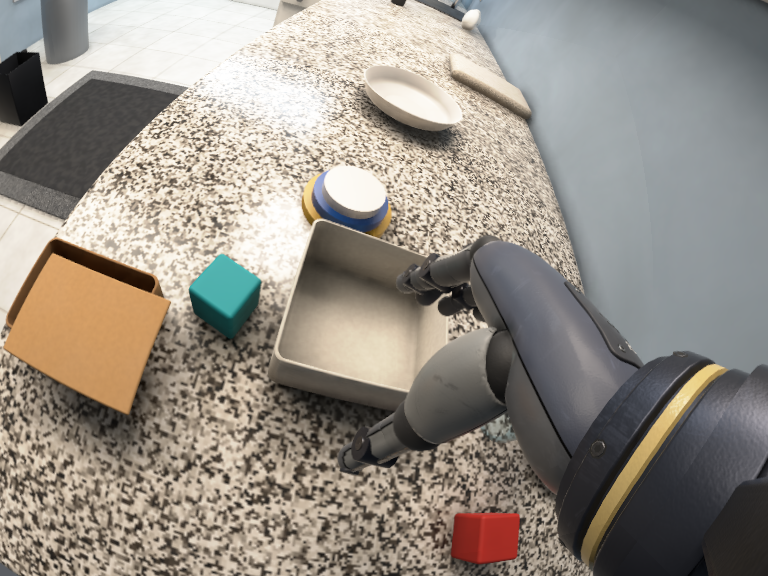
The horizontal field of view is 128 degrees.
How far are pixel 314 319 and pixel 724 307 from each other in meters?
0.54

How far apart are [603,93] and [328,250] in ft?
2.60

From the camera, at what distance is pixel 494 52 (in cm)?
140.2

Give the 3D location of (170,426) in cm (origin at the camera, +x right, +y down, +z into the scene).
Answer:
(-18.5, 12.0, 24.1)

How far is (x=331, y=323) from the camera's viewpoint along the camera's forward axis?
0.35 metres

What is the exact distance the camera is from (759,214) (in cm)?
26.1

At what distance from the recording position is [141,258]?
30.0 centimetres

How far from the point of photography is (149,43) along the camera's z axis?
6.208 ft

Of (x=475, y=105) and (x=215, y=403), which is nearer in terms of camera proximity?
(x=215, y=403)

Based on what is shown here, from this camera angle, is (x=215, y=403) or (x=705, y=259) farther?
(x=705, y=259)

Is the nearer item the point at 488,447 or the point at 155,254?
the point at 155,254

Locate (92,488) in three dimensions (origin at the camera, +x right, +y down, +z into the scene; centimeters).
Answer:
(-24.8, 17.0, 18.0)

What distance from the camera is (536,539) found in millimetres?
306

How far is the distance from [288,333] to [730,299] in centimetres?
56.9

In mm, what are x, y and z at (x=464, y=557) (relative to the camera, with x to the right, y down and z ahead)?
(76, 256, 249)

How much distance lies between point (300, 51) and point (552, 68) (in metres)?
0.80

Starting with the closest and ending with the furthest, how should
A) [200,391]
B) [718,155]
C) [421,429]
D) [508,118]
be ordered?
[421,429] → [200,391] → [718,155] → [508,118]

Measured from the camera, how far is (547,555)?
298mm

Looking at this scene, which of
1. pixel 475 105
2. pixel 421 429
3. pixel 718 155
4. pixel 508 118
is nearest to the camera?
pixel 421 429

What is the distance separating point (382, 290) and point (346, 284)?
0.143ft

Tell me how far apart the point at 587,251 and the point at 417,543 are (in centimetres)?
60.8

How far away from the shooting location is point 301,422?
0.29 m

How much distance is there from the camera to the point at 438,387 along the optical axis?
0.10 meters
